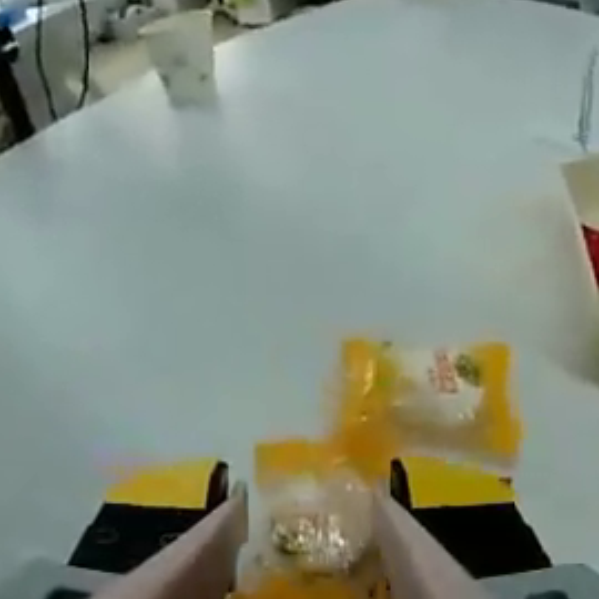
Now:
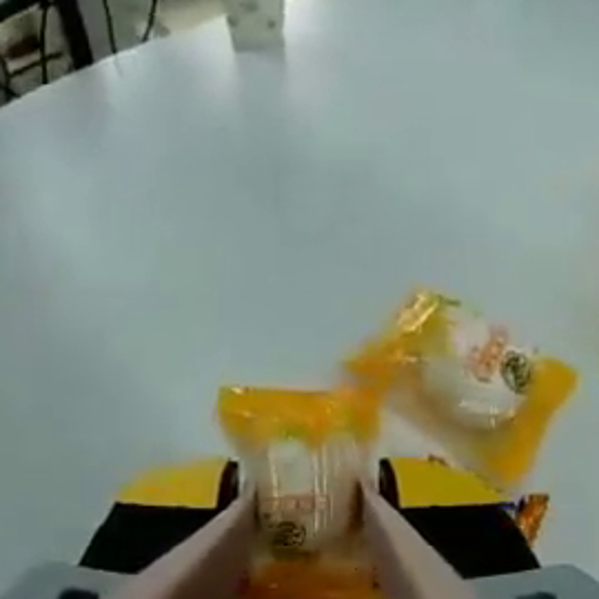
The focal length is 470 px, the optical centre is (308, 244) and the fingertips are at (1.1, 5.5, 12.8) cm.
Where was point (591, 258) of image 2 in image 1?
[523, 268]
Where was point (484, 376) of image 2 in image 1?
[450, 388]
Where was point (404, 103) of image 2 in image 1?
[339, 143]
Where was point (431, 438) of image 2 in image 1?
[414, 450]
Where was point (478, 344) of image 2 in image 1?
[431, 366]
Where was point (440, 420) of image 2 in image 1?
[423, 437]
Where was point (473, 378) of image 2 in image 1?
[440, 393]
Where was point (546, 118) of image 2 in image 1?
[471, 139]
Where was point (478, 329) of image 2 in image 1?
[425, 355]
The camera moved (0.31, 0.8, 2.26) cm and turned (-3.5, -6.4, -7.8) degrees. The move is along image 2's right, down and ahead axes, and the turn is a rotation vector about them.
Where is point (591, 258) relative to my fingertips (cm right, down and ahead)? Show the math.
In image 1: (523, 268)
Lens distortion: too large to triangulate
Depth by eye ≈ 18.9 cm
Right of the camera ≈ 13.1 cm
Down from the camera ≈ 0.7 cm
From the fingertips = (right, down, depth) - fingertips = (13.1, 0.7, 18.9) - (1.1, 5.5, 12.8) = (12.0, -4.8, 6.1) cm
Between the fingers? no
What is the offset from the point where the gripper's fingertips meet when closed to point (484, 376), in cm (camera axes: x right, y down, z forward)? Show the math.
In image 1: (450, 388)
Lens distortion: too large to triangulate
Depth by eye ≈ 13.3 cm
Right of the camera ≈ 5.4 cm
Down from the camera ≈ 4.0 cm
From the fingertips = (right, down, depth) - fingertips = (5.4, 4.0, 13.3) - (1.1, 5.5, 12.8) = (4.3, -1.5, 0.5) cm
Between the fingers? maybe
